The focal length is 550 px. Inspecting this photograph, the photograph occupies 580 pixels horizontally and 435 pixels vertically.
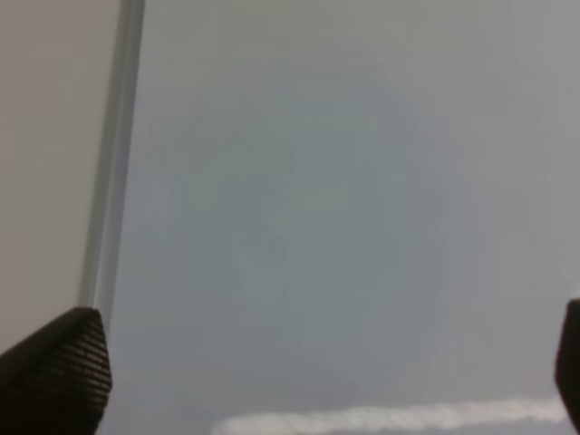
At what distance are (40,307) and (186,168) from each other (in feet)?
0.479

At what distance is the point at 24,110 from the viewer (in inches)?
17.09

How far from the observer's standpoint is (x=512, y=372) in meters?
0.372

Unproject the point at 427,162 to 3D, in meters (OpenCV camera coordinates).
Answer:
(0.112, -0.042, 0.450)

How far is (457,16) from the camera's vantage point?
1.637 feet

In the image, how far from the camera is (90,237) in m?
0.407

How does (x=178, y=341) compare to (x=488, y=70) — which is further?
(x=488, y=70)

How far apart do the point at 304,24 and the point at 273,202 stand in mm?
177

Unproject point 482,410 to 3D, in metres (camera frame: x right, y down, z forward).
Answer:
(0.123, 0.125, 0.354)

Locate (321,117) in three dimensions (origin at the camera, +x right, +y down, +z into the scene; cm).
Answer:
(2.7, -8.2, 46.3)

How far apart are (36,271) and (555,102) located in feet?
1.415

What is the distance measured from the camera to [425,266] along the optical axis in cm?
41.1

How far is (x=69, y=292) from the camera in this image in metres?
0.382

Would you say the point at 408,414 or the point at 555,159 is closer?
the point at 408,414

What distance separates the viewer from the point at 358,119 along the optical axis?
0.463 m

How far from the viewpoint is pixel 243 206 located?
0.427 metres

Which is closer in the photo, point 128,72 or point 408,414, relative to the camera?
point 408,414

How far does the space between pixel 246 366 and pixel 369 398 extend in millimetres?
81

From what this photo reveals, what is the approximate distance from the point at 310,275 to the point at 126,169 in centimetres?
16.8

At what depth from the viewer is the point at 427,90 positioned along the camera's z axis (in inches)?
18.68

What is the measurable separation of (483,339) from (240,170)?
0.219m
